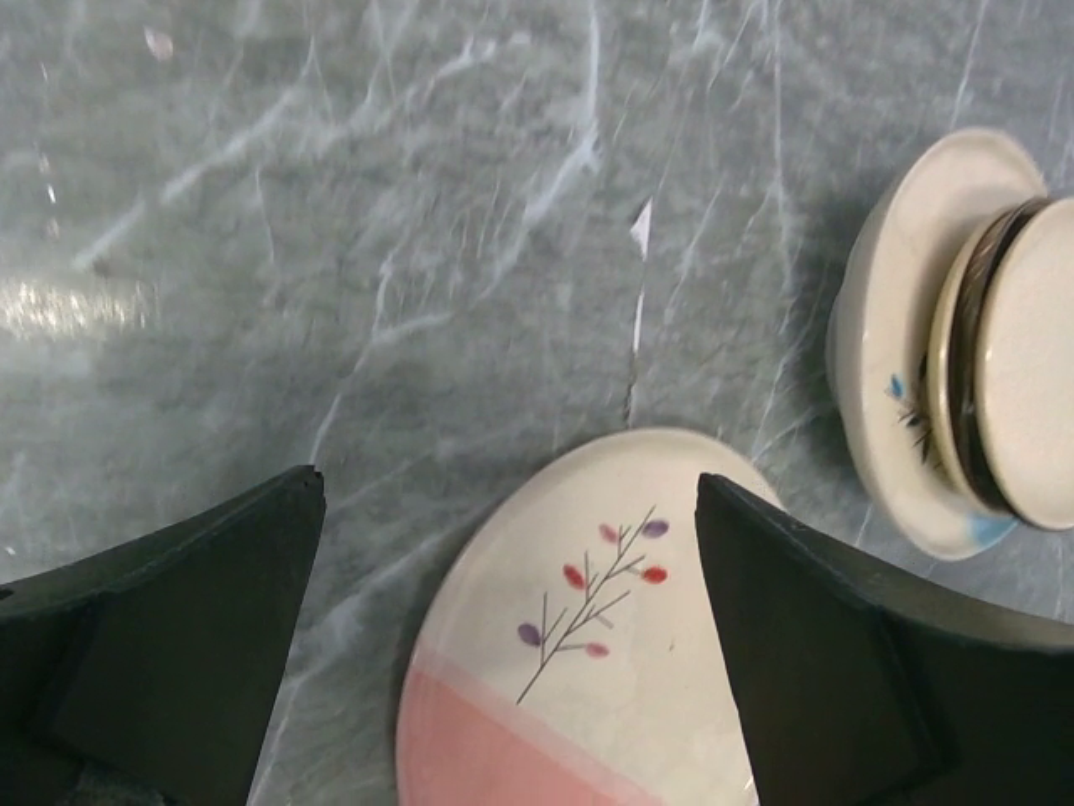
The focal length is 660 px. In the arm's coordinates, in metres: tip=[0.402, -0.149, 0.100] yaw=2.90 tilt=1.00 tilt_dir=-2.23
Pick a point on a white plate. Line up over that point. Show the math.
White plate: pixel (568, 675)
Going straight down, the gripper lands at: (383, 458)
Gap right in the picture ≈ 0.073 m
Gap up in the picture ≈ -0.087 m
Picture right, in the arm's axes = (cos(yaw), sin(yaw)) = (cos(2.90), sin(2.90)) = (-0.971, 0.239)
Picture up, in the arm's axes = (-sin(yaw), cos(yaw)) = (-0.239, -0.971)
Move = gap right × picture right + gap up × picture up = 0.073 × (-0.971, 0.239) + (-0.087) × (-0.239, -0.971) = (-0.050, 0.102) m
Goal = tip + move = (0.402, -0.149) + (-0.050, 0.102) = (0.352, -0.047) m
Length of the move = √((-0.050)² + 0.102²) = 0.114 m
Already lined up (within 0.02 m)? 0.114 ≥ 0.02, so no
